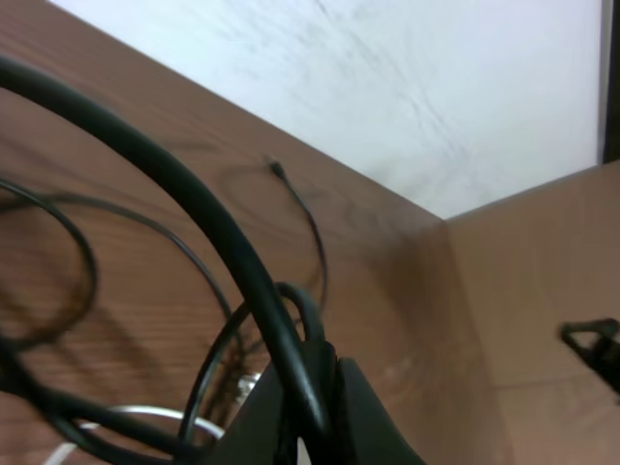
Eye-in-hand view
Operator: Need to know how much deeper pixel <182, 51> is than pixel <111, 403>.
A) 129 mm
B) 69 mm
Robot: A)
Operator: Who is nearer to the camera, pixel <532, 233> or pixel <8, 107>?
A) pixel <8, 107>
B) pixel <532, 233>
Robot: A)
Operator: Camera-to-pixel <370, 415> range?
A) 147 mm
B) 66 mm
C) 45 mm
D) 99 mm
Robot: B)
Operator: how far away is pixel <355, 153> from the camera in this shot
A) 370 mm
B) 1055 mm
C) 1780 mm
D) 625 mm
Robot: D)
